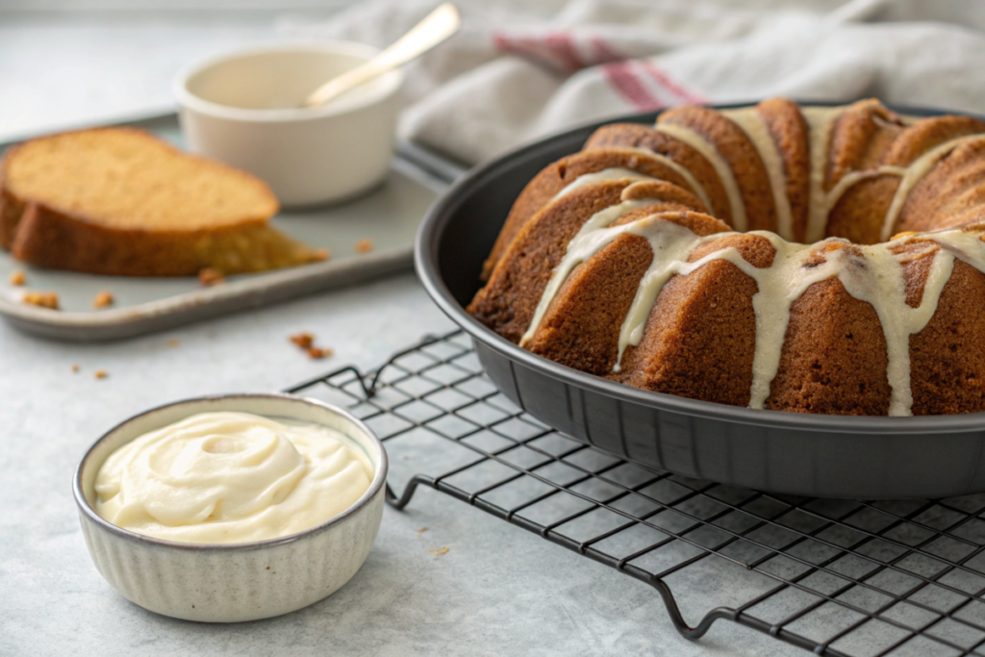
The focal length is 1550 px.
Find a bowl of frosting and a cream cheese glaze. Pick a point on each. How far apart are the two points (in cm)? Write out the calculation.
Bowl of frosting: at (231, 503), depth ≈ 46.7 cm
Cream cheese glaze: at (232, 480), depth ≈ 46.9 cm
Gap across the image ≈ 0.7 cm
Depth gap = 46.9 − 46.7 = 0.2 cm
Straight-line distance = √(gap across the image² + depth gap²) = √(0.7² + 0.2²) = 0.7 cm
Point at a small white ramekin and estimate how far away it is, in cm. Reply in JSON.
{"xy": [239, 563], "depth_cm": 45.6}
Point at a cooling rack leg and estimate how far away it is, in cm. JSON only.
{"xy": [680, 618], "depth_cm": 46.8}
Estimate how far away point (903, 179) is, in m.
0.576
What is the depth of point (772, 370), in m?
0.488
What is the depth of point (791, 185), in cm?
59.1
